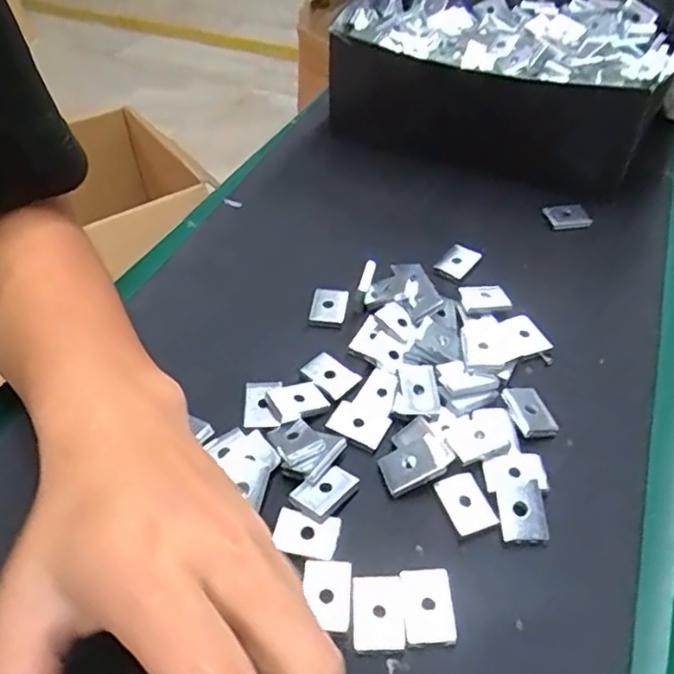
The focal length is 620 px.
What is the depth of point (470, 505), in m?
0.282
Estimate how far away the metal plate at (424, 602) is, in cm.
25.1
